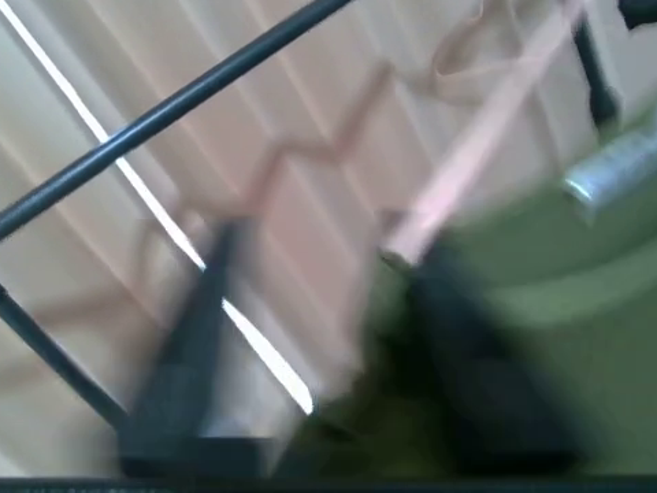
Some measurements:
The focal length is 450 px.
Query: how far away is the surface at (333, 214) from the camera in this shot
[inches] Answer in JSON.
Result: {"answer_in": 28.2}
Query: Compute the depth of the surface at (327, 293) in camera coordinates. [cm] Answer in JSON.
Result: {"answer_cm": 75.0}
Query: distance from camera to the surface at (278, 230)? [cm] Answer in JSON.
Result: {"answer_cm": 69.7}
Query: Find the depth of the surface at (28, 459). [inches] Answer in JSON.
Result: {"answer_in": 23.9}
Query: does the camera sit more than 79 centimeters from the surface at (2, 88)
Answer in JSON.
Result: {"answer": false}
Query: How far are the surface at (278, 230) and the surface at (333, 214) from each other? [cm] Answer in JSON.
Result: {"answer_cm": 9.2}
